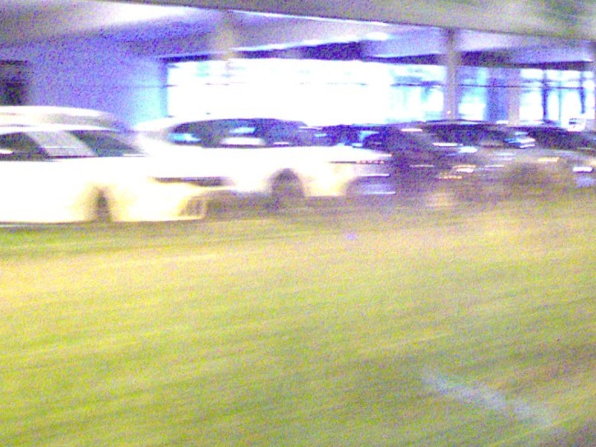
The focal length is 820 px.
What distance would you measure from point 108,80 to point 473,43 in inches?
476

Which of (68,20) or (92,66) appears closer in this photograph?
(68,20)

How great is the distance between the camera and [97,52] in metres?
27.1

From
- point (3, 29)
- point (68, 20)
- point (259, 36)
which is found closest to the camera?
point (68, 20)

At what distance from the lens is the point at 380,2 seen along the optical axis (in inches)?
645

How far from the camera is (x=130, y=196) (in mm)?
8875

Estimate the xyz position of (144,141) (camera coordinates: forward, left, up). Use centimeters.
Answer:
(1069, 198, 104)

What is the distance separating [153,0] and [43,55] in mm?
13676

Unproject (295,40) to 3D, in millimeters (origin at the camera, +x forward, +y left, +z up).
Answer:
(22113, 50, 4838)

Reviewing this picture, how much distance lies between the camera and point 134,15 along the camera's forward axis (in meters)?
16.7

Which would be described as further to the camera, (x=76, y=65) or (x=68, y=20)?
(x=76, y=65)

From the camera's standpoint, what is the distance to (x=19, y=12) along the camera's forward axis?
1980 cm

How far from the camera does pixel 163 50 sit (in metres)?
26.9

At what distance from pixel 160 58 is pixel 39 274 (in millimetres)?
22423

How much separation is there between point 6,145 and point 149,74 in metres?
18.7

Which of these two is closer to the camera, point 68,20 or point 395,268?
point 395,268

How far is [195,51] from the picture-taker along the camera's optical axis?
2616 centimetres

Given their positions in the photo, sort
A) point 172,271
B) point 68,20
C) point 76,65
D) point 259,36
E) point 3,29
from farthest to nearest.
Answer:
1. point 76,65
2. point 259,36
3. point 3,29
4. point 68,20
5. point 172,271

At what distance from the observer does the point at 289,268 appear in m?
7.72

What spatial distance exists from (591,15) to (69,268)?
4856 millimetres

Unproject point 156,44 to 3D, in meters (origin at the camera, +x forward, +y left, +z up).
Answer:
(27.19, 4.67, 5.75)

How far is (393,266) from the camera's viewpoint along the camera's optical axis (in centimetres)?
796

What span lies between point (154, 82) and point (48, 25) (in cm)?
910
